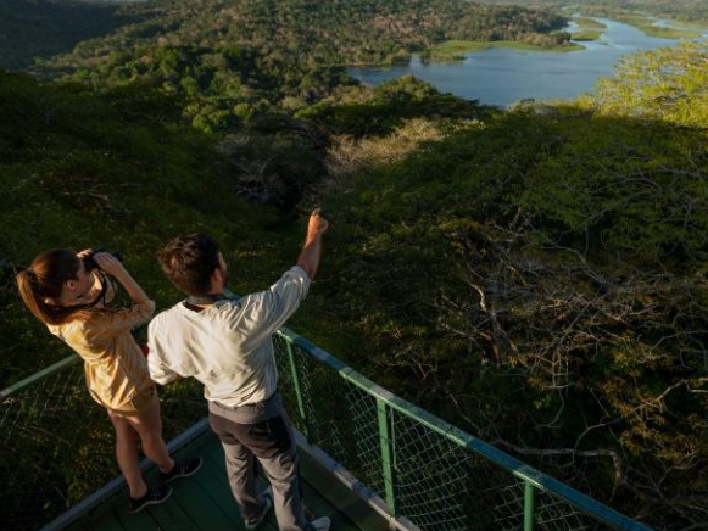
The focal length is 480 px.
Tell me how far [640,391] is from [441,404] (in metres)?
2.99

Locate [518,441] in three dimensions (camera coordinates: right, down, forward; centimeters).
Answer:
(244, 260, 694)

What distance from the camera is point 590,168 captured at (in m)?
9.12

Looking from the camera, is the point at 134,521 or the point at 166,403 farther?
the point at 166,403

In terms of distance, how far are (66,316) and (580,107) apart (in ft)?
42.5

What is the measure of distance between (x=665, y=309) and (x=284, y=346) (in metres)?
6.38

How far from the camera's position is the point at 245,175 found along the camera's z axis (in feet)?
58.7

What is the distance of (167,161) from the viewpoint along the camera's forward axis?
13.0m

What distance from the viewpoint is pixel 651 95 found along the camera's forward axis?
8991 millimetres

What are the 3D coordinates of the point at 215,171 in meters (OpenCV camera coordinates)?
(-4.65, -3.21, 16.73)

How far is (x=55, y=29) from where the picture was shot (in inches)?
3214

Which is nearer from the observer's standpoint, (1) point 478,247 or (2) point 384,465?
(2) point 384,465

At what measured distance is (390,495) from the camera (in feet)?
7.91

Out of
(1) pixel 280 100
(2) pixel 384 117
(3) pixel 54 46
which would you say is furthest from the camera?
(3) pixel 54 46

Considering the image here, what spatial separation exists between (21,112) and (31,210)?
555cm

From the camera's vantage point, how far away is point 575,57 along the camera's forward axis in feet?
226

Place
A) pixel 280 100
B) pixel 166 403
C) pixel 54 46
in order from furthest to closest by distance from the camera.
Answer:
pixel 54 46 → pixel 280 100 → pixel 166 403

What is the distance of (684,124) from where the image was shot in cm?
850

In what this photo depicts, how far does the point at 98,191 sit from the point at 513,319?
26.1ft

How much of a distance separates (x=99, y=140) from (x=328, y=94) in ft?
124

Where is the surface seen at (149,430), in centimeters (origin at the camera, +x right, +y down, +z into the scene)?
(-107, 87, 265)

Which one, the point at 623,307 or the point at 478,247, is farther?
the point at 478,247

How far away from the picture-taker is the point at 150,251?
8.19m
